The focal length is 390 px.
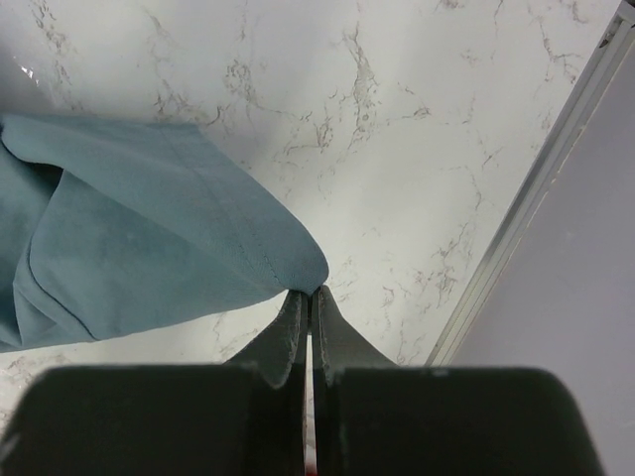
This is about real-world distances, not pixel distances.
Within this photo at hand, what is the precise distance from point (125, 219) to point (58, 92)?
0.280 ft

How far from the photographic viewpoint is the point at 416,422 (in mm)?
31

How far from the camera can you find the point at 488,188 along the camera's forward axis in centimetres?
31.8

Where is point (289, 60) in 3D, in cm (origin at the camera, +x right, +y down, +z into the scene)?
(-1.7, -11.4, 24.8)

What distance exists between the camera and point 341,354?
0.08m

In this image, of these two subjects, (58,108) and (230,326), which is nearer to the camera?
(58,108)

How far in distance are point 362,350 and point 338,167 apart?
21.2 cm

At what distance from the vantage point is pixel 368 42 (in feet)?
0.83

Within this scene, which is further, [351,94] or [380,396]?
[351,94]

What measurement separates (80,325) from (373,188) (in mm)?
217

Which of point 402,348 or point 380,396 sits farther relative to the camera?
point 402,348

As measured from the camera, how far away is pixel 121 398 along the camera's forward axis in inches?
1.28

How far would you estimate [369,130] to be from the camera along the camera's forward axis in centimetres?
27.7

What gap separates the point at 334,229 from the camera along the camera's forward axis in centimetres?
30.0

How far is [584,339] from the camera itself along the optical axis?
12.25 inches

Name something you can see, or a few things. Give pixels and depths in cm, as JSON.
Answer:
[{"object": "metal edge rail", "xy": [535, 199], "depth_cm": 35.6}]

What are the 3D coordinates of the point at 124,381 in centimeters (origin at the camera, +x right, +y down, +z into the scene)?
(-1.7, 1.2, 3.4)

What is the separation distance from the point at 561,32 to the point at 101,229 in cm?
34.3
